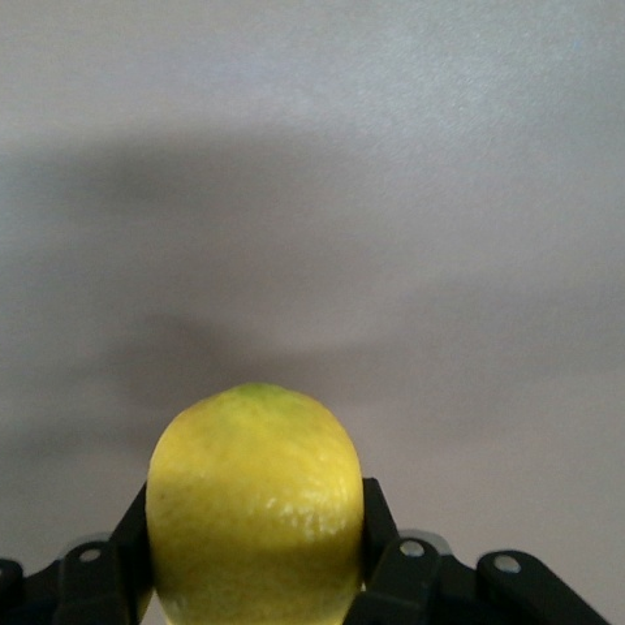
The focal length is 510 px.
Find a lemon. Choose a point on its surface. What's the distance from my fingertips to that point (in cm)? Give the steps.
Where the fingertips would meet: pixel (263, 498), depth ≈ 16.4 cm
Lemon: pixel (254, 491), depth ≈ 12.4 cm
Ahead = object depth − fingertip depth = 12.4 − 16.4 = -4.0 cm
Right of the fingertips ≈ 0.1 cm
Down from the fingertips ≈ -1.6 cm
Total distance = √(ahead² + right² + down²) = √((-4.0)² + 0.1² + (-1.6)²) = 4.3 cm
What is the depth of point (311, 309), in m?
0.225
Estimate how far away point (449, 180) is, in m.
0.206
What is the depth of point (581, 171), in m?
0.205
